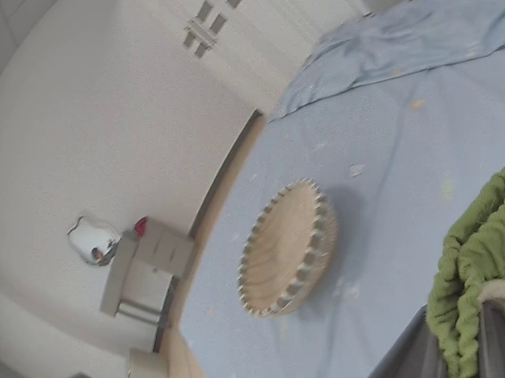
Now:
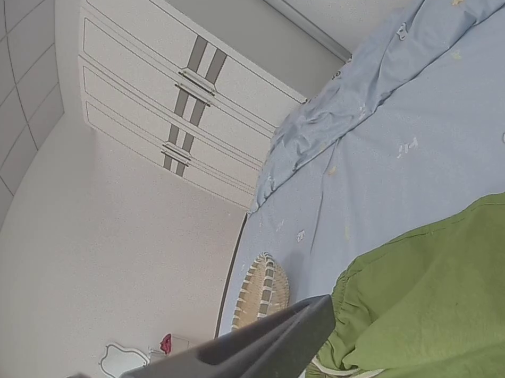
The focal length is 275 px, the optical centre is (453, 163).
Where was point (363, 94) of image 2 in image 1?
[478, 30]
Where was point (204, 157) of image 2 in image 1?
[231, 44]
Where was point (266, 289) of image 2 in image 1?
[316, 233]
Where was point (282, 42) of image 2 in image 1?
out of view
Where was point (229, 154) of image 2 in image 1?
[259, 48]
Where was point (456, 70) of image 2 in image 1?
out of view
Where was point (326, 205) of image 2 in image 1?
[405, 145]
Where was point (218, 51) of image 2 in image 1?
out of view
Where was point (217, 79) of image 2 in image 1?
out of view
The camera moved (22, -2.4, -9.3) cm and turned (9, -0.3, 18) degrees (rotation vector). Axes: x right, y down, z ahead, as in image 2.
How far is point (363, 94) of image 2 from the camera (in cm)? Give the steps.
Same point in image 1: (478, 30)
Lens distortion: too large to triangulate
Estimated depth ≈ 70.0 cm
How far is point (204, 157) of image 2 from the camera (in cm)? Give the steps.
Same point in image 1: (231, 44)
Lens distortion: too large to triangulate
Estimated depth ≈ 155.9 cm
